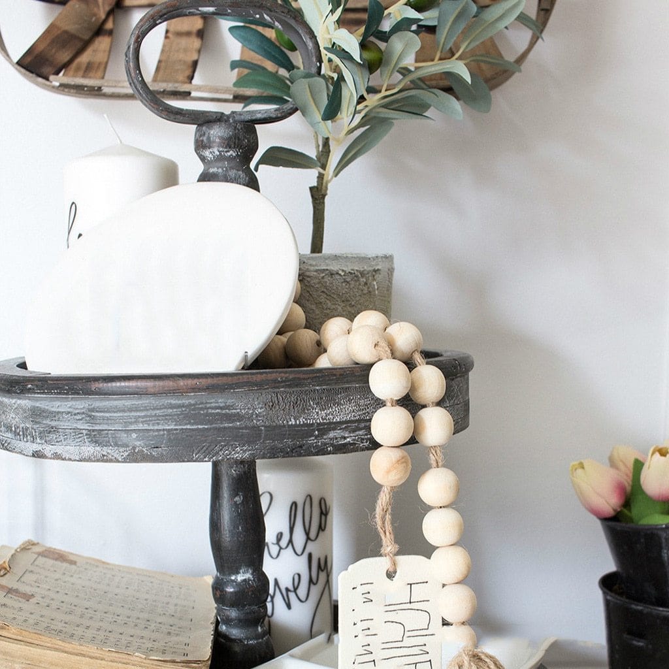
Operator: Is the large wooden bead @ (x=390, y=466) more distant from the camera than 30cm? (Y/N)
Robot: Y
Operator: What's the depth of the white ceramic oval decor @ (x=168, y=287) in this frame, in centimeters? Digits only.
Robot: 68.9
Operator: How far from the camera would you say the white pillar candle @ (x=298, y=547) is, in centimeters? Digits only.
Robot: 87.7
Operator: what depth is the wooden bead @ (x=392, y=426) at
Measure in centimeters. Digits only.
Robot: 62.6
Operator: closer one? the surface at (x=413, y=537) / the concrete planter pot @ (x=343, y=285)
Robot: concrete planter pot @ (x=343, y=285)
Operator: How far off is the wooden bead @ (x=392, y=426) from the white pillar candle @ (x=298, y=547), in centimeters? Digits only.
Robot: 28.3
